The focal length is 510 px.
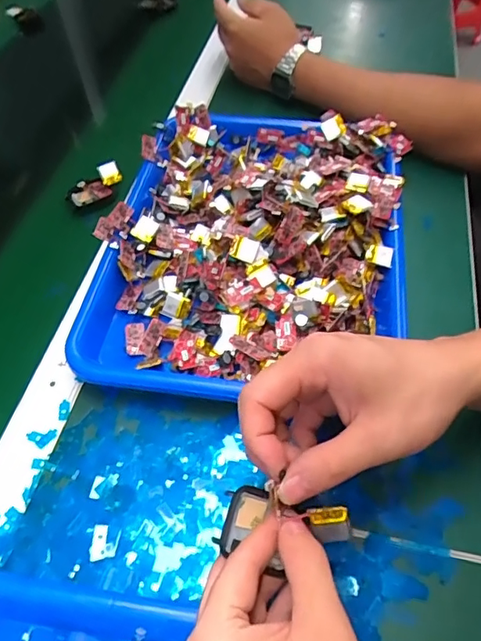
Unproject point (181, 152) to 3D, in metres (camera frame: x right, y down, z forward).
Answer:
(-0.061, -0.171, 0.514)

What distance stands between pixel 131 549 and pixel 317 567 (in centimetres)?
13.8

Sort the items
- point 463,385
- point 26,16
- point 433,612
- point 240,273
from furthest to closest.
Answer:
point 26,16 > point 240,273 > point 433,612 > point 463,385

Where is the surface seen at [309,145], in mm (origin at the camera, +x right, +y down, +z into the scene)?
(67, -171, 493)

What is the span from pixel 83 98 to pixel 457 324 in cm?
110.5

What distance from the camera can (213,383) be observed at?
35.5cm

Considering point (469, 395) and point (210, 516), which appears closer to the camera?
point (469, 395)

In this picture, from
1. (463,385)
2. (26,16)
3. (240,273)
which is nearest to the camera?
(463,385)

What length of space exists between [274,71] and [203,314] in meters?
0.343

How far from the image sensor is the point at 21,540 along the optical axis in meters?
0.327

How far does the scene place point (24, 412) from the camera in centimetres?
38.4

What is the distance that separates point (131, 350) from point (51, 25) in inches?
40.44

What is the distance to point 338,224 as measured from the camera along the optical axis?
0.430 meters

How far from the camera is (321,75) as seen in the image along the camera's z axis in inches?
22.27

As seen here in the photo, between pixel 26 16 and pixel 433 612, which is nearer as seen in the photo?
pixel 433 612

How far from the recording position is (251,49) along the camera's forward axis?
58.4 centimetres

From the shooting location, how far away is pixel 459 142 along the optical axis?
1.624ft

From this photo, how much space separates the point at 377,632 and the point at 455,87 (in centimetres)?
45.5

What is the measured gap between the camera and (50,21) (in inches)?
42.78

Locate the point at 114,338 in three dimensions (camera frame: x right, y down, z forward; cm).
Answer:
(-10.1, 1.4, 40.6)

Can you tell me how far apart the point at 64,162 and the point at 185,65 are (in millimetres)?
437

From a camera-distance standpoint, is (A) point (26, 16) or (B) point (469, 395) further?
(A) point (26, 16)

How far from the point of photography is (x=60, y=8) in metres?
1.079
